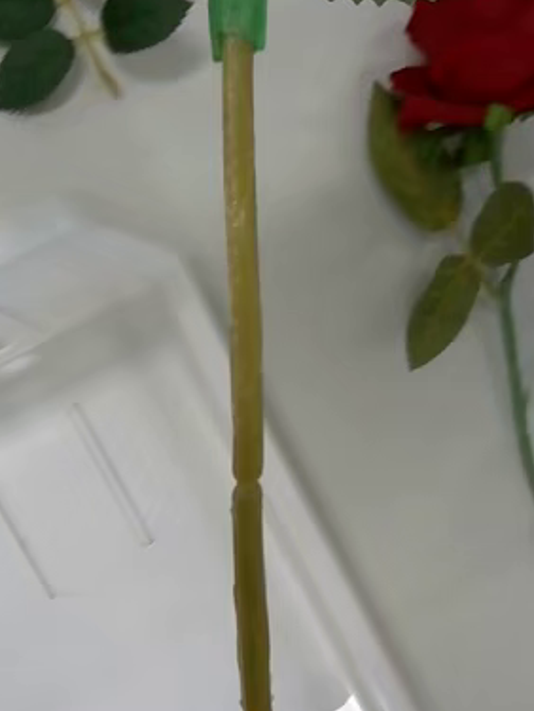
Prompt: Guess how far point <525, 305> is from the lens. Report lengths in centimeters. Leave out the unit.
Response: 38.8

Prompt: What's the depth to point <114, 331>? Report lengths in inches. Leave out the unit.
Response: 13.4

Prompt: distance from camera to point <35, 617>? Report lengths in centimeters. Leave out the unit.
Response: 33.1

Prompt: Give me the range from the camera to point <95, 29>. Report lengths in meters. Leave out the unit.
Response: 0.355

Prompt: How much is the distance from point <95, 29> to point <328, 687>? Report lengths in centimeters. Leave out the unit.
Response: 33.4

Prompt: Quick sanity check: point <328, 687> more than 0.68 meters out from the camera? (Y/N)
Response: N

